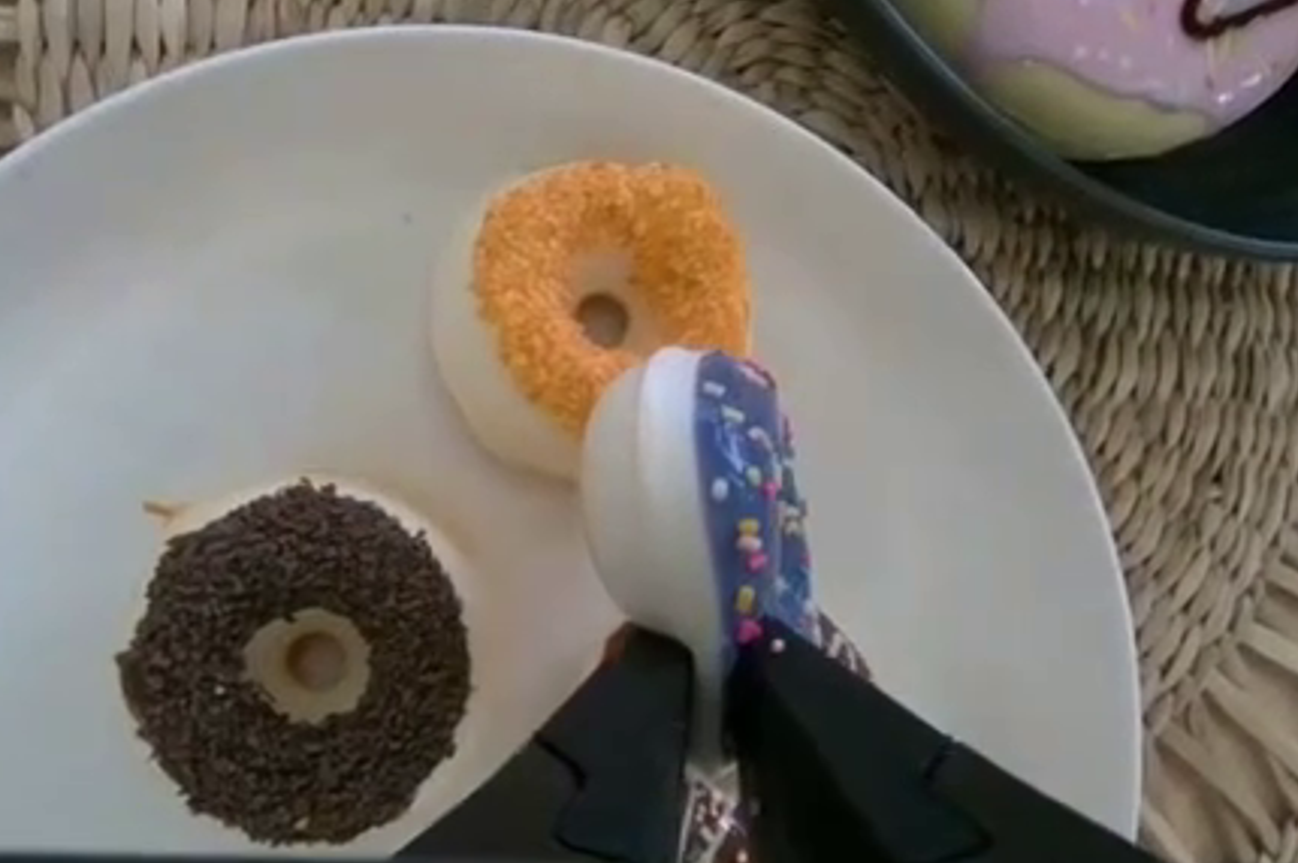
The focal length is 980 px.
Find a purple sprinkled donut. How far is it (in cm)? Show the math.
Location: (704, 508)
Endpoints: (666, 351), (727, 693)
Size in the image = sqrt((727 - 666)**2 + (693 - 351)**2) = 347 px
Actual size ~ 3.7 cm
Distance from the camera = focal length * actual size / size in the image = 980 * 3.7 / 347 = 10.4 cm
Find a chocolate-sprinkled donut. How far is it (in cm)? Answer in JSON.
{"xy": [291, 659], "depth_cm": 12.3}
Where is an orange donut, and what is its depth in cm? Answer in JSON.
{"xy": [584, 294], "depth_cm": 13.9}
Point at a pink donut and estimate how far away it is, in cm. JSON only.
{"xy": [1109, 19], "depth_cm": 15.1}
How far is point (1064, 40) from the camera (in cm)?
15.1
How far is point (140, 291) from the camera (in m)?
0.13
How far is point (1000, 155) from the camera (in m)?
0.16
